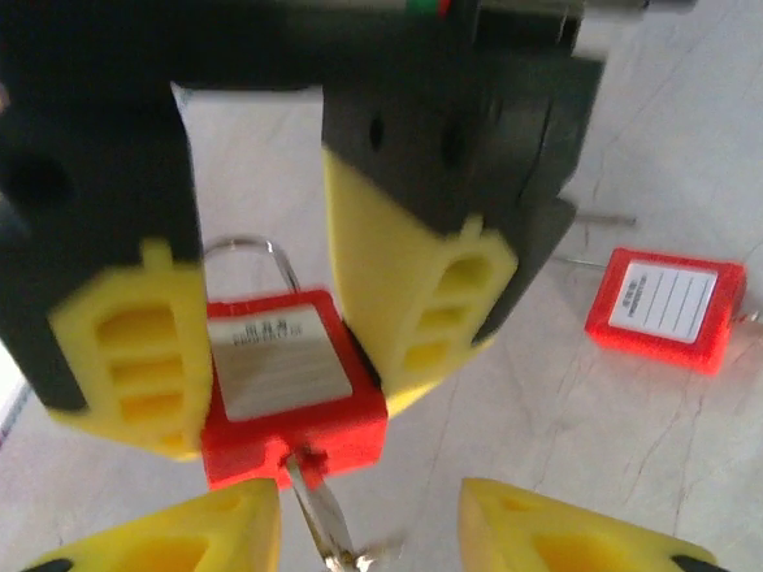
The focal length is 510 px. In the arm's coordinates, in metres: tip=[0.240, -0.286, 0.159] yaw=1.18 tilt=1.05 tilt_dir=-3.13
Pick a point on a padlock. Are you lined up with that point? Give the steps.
Padlock: pixel (297, 389)
Going straight down, the gripper lands at: (576, 540)
Error right in the image: about -0.014 m
Error up in the image: about 0.024 m
Image right, in the arm's axes = (cos(yaw), sin(yaw)) = (cos(1.18), sin(1.18)) = (0.381, 0.925)
Image up, in the arm's axes = (-sin(yaw), cos(yaw)) = (-0.925, 0.381)
Move = error right * image right + error up * image up = -0.014 * (0.381, 0.925) + 0.024 * (-0.925, 0.381) = (-0.028, -0.004) m
Target = tip + move = (0.240, -0.286) + (-0.028, -0.004) = (0.212, -0.290) m
Distance to move = sqrt((-0.028)^2 + (-0.004)^2) = 0.028 m
Lined up (within 0.02 m)? 0.028 >= 0.02, so no
